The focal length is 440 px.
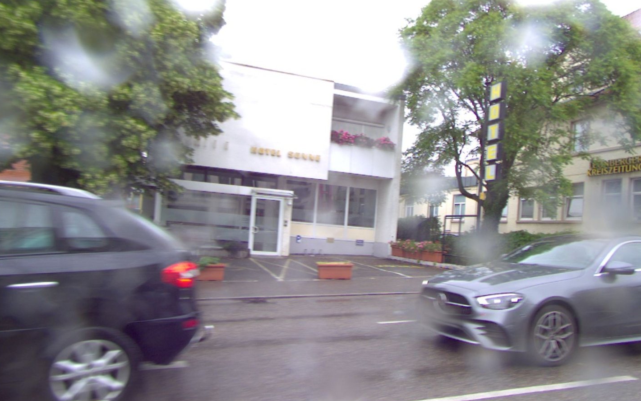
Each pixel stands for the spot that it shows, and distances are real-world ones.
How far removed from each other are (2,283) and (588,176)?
87.3 ft

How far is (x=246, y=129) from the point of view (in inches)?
687

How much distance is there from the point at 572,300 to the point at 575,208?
25965mm

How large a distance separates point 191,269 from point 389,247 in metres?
16.2

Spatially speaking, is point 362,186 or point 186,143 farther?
point 362,186

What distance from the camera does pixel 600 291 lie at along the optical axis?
5154mm

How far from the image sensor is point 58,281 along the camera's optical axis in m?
3.04

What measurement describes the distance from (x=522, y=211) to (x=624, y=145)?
31.4 feet

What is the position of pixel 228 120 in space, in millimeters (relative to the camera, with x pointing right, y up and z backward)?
(-3569, 2972, -17262)

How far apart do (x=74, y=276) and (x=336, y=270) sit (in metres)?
9.32

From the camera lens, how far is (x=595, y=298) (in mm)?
5159

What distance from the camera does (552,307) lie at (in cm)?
492

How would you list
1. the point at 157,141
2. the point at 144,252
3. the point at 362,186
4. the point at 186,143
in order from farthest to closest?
1. the point at 362,186
2. the point at 186,143
3. the point at 157,141
4. the point at 144,252

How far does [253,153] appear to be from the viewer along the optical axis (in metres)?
17.6

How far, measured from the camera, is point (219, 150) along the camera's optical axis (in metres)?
17.1

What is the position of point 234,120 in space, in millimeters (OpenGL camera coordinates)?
(-3361, 2968, -17344)

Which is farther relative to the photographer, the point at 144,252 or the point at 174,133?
the point at 174,133

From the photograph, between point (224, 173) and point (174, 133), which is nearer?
point (174, 133)

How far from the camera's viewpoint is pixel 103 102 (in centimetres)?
986

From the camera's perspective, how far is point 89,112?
9.46m

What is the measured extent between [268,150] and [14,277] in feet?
49.0

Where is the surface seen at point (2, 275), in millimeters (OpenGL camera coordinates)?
(-2168, -487, -2951)

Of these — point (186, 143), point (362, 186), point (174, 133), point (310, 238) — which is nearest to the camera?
point (174, 133)
